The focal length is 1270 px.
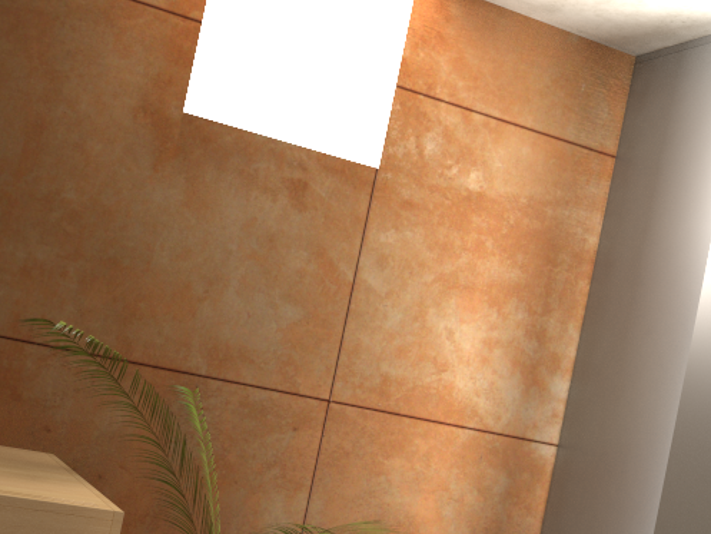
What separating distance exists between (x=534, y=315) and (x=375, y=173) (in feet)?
2.28

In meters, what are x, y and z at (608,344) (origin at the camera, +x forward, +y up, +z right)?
(3.93, -0.24, 0.79)

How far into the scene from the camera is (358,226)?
3.85 m

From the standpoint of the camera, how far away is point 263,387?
3.74 metres

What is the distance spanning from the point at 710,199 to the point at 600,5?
0.68 meters

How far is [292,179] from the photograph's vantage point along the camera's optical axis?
12.4ft

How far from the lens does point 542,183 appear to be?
13.4ft

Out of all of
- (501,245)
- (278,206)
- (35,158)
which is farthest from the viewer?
(501,245)

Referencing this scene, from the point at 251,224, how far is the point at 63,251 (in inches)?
20.7

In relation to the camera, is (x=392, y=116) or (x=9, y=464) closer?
(x=9, y=464)

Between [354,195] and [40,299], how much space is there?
0.95 m

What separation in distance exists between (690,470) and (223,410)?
134 cm

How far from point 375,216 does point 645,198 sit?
0.85 meters

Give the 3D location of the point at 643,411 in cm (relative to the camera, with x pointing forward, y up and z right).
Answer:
(367, -42, 85)

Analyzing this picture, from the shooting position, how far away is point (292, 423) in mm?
3766

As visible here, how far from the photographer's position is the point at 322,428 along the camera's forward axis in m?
3.80

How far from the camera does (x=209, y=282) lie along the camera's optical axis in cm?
369

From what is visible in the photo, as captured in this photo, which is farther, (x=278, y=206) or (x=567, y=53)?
(x=567, y=53)

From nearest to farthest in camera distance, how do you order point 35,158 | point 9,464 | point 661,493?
point 9,464
point 661,493
point 35,158

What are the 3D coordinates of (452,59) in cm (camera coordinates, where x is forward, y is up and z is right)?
(397, 64, 30)

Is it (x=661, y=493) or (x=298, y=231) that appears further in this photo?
(x=298, y=231)

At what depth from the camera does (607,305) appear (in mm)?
3997

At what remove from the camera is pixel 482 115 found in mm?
4003
